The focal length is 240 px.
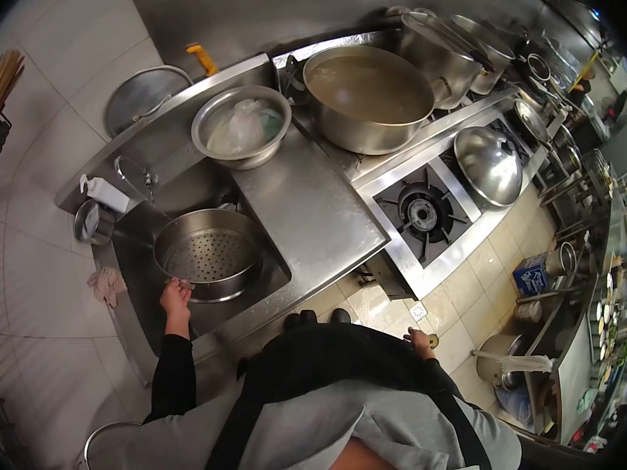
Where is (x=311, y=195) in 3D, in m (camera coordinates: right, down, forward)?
(-0.005, -0.120, 0.734)

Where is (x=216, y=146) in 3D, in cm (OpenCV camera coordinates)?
(-28.4, -26.2, 63.8)

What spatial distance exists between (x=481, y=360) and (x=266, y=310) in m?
1.566

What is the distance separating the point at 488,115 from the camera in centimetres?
94.4

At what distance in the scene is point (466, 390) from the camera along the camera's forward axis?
1.206 meters

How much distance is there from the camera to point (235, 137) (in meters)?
0.649

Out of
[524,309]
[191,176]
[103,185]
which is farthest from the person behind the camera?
[524,309]

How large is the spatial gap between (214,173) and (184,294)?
22.16 inches

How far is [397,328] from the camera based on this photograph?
138.5cm

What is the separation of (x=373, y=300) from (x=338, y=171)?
3.329 ft

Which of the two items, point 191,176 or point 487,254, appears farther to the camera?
point 487,254

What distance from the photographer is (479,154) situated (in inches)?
31.44

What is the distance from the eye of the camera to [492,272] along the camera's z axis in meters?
1.474

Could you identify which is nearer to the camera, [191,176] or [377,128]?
[377,128]

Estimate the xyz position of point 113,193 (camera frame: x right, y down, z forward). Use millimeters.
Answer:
(-684, -148, 612)

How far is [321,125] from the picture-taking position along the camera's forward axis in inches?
27.29

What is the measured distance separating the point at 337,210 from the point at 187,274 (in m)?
0.594

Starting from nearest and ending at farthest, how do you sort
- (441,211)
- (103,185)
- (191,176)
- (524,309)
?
(103,185) → (441,211) → (191,176) → (524,309)

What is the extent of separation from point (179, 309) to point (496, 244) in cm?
208.9

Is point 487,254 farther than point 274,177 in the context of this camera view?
Yes

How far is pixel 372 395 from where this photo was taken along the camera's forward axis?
0.705 ft

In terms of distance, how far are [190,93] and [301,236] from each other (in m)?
0.578

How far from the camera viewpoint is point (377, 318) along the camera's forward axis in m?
1.431
